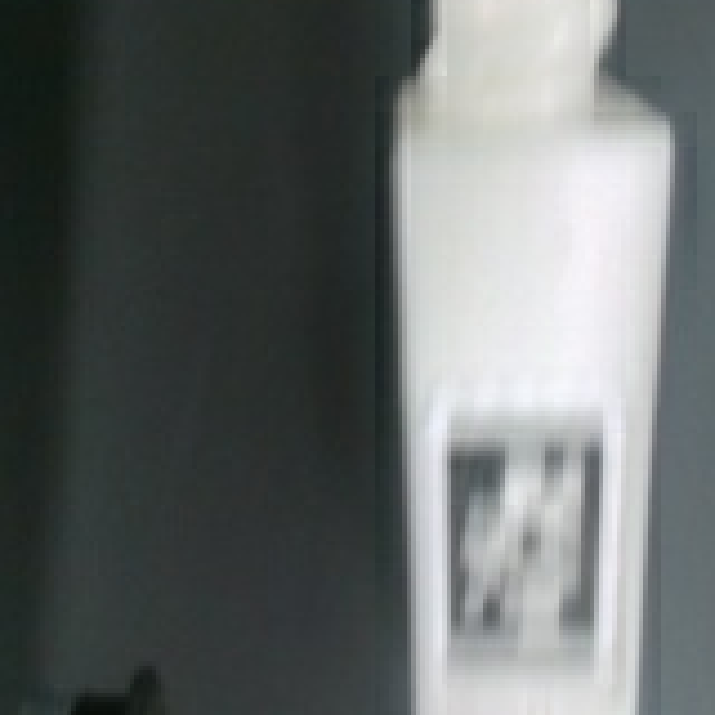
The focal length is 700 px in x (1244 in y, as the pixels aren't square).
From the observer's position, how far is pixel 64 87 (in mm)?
124

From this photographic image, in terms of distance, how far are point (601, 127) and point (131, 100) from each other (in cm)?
7.8

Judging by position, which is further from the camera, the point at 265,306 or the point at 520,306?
the point at 265,306

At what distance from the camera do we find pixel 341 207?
0.123 meters

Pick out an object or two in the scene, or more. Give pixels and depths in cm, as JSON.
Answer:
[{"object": "leg", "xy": [538, 399], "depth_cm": 9.4}]

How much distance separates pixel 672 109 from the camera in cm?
11.6

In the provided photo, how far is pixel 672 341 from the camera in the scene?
0.408 feet

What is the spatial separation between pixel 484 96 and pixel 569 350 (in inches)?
0.88

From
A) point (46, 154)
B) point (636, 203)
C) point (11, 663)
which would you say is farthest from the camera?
point (11, 663)

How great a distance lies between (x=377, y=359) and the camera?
0.425ft

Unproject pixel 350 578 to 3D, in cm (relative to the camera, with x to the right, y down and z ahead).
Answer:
(-0.1, 2.4, 13.8)

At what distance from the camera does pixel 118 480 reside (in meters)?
0.138

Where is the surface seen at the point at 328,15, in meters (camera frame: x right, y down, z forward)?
(-0.005, -0.031, 0.116)

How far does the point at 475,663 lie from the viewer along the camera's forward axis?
0.102 m

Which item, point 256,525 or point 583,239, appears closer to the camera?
point 583,239

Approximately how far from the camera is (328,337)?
0.421ft
